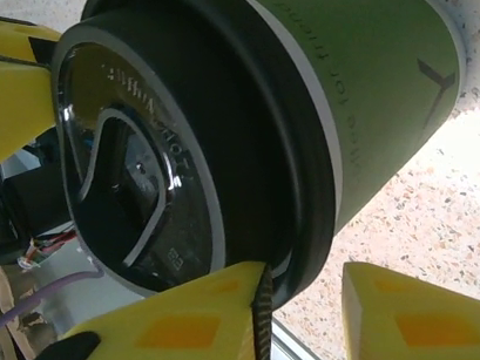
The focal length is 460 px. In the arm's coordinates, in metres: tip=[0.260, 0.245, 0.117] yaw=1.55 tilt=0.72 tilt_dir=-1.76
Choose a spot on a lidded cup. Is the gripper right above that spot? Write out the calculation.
Lidded cup: pixel (366, 61)
Spot straight below the gripper: (304, 283)
Offset right in the image ≈ -0.009 m (measured in the arm's xy plane; from this camera angle, the point appears right of the landing spot)
Offset up in the image ≈ 0.038 m
Image right, in the arm's axes = (cos(yaw), sin(yaw)) = (cos(1.55), sin(1.55)) = (0.021, 1.000)
Image up, in the arm's axes = (-sin(yaw), cos(yaw)) = (-1.000, 0.021)
Move = offset right · image right + offset up · image up = -0.009 · (0.021, 1.000) + 0.038 · (-1.000, 0.021) = (-0.038, -0.008) m
Target = tip + move = (0.260, 0.245) + (-0.038, -0.008) = (0.222, 0.237) m
Length of the move = √((-0.038)² + (-0.008)²) = 0.039 m
Lined up (within 0.02 m)? 0.039 ≥ 0.02, so no
